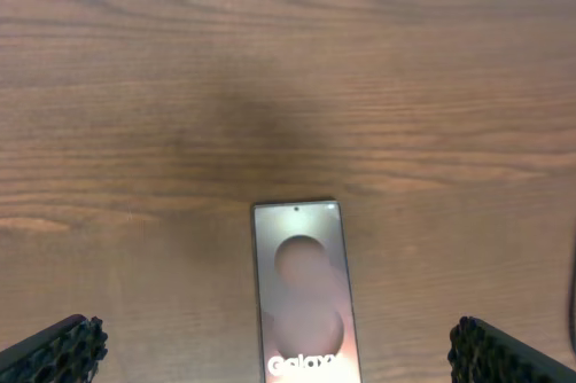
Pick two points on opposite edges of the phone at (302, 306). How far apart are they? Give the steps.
Physical size ≈ 7.7 cm
Endpoints: (259, 309), (351, 303)
Size in pixels = √((351 - 259)² + (309 - 303)²) = 92 px
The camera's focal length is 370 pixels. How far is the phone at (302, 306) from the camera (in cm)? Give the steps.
Depth = focal length × physical size / size in pixels = 370 × 7.7 / 92 = 31.0 cm
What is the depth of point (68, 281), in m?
0.299
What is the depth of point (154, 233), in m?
0.317
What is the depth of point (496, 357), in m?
0.081
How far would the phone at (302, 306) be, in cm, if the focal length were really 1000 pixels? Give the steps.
Depth = focal length × physical size / size in pixels = 1000 × 7.7 / 92 = 83.7 cm
